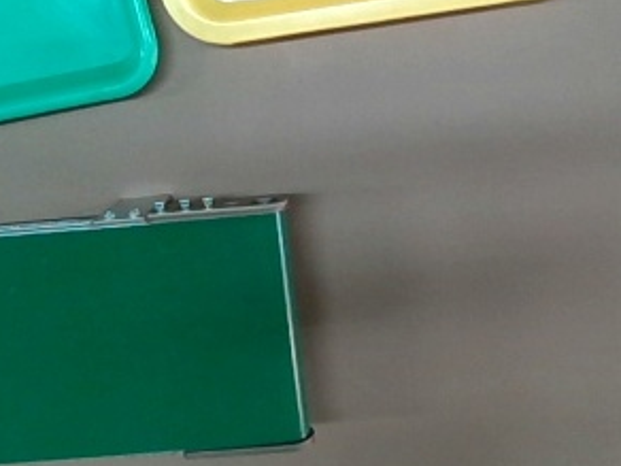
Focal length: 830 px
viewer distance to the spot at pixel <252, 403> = 522 millimeters.
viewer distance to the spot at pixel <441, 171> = 542 millimeters.
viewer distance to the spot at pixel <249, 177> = 555 millimeters.
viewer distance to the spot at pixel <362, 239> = 559 millimeters.
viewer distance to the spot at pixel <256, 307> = 507 millimeters.
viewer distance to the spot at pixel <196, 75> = 540 millimeters.
